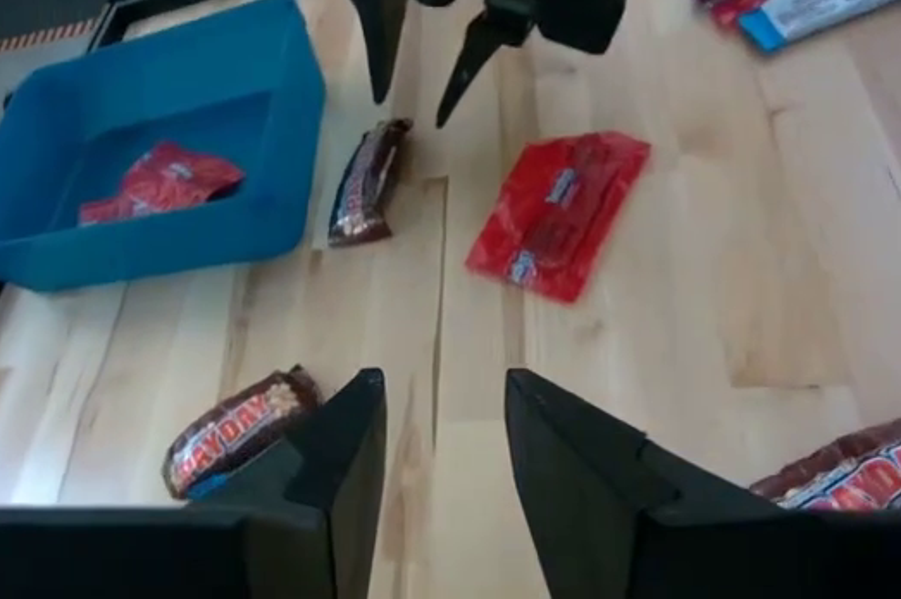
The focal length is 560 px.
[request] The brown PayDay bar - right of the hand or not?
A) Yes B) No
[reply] B
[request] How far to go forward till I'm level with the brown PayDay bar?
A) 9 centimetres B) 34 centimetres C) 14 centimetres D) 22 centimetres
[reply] C
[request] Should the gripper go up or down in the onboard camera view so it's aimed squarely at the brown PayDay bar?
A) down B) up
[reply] A
